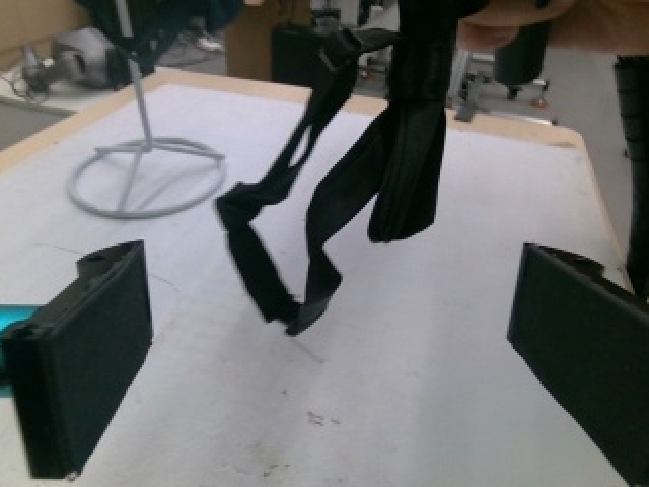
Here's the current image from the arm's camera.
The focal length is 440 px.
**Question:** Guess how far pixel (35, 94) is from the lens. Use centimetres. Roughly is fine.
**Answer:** 203 cm from the camera.

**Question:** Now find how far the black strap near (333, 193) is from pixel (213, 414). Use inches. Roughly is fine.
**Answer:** ~5 in

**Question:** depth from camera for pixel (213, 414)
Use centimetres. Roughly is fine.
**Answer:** I'd say 21 cm.

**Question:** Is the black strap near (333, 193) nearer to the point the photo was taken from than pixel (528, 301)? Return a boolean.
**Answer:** False

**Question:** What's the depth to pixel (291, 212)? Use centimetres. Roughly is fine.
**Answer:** Looks like 35 cm.

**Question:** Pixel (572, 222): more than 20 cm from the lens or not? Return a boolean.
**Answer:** True

